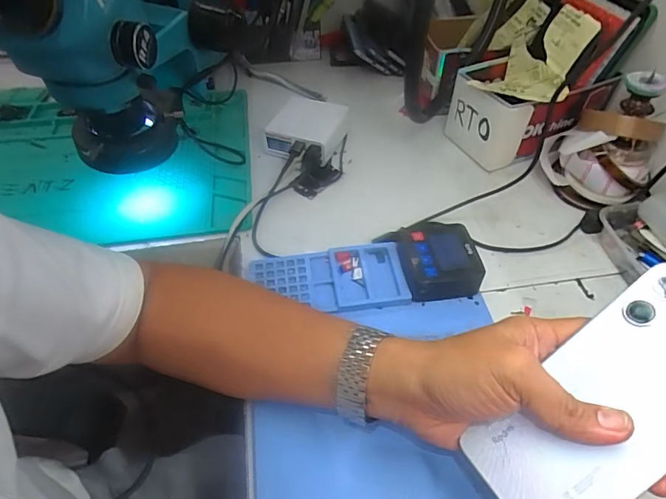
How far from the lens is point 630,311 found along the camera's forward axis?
0.256 meters

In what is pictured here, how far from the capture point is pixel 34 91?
69.3 cm

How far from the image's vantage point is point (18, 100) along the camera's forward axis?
0.681m

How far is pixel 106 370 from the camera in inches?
18.56

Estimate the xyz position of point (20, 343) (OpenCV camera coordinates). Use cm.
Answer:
(-19.9, 6.0, 27.5)

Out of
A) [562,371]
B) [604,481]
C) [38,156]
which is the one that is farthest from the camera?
[38,156]

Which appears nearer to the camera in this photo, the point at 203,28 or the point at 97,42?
the point at 97,42

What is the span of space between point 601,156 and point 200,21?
46.3 cm

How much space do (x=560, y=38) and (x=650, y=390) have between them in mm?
410

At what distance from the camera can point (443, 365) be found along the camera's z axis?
0.255 metres

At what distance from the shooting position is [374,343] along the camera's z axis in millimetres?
291

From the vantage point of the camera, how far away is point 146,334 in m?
0.357

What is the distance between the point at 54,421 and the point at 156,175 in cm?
29.7

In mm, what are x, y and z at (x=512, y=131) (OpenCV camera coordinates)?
(213, -140, 512)

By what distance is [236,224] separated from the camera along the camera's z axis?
483 mm

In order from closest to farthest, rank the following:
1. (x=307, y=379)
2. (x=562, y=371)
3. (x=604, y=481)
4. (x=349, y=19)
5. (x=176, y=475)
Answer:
(x=604, y=481) → (x=562, y=371) → (x=307, y=379) → (x=176, y=475) → (x=349, y=19)

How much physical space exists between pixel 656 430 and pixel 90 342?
35.9 cm

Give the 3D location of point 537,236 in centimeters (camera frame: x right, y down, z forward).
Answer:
(22.4, -1.4, 47.5)

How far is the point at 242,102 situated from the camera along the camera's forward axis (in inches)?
26.02

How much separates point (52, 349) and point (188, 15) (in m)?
0.367

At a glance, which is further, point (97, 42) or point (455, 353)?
point (97, 42)

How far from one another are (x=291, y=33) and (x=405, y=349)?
66.4 centimetres
